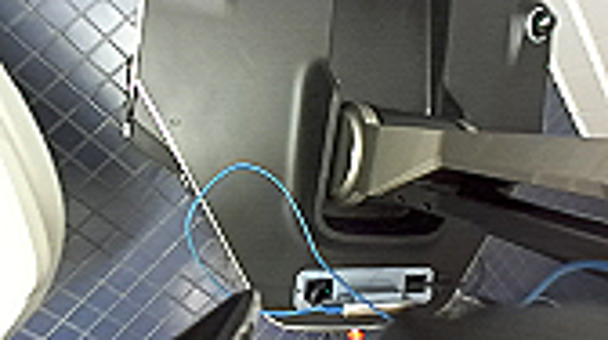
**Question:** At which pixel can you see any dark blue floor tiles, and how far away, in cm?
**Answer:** <99, 262>, 67 centimetres

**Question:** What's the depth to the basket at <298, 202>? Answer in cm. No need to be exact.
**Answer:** Can't see any basket.

